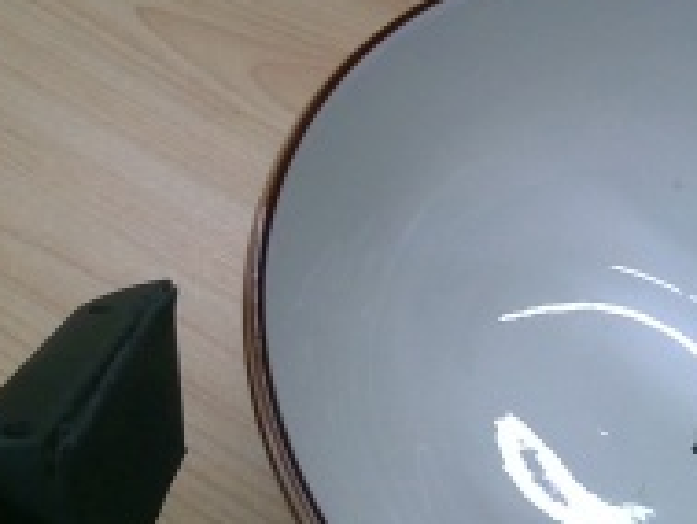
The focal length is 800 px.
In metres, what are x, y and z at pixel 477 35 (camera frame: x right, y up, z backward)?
(0.020, 0.034, -0.121)

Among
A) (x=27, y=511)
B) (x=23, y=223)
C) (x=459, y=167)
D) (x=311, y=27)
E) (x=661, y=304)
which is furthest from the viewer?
(x=311, y=27)

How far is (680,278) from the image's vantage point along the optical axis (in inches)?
5.88

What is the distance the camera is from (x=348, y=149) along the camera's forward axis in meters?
0.111

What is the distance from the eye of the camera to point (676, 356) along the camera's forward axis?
153mm

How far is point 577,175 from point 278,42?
3.93 inches

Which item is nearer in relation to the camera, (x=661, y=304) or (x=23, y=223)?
(x=661, y=304)

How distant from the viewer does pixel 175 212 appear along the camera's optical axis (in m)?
0.182

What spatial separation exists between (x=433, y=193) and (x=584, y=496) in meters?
0.063

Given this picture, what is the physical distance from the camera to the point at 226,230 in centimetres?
17.9

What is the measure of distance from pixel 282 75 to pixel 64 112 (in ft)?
0.176

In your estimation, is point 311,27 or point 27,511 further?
point 311,27

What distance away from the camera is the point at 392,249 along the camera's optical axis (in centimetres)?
12.4

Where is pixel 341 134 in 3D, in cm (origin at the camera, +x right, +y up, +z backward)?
(-0.1, 1.7, -11.0)

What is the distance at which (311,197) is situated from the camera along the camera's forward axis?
0.106 m

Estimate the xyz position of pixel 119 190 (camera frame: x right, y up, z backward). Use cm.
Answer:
(-5.2, 1.6, -18.5)

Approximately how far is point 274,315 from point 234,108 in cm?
11.4

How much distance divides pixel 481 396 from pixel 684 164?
0.054 meters

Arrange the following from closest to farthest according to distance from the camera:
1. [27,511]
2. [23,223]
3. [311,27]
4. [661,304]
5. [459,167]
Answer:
[27,511] → [459,167] → [661,304] → [23,223] → [311,27]

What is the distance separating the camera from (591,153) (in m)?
0.137

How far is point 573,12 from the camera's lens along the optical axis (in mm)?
125

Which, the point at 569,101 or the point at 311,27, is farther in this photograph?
the point at 311,27

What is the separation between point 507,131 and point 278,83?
87 mm
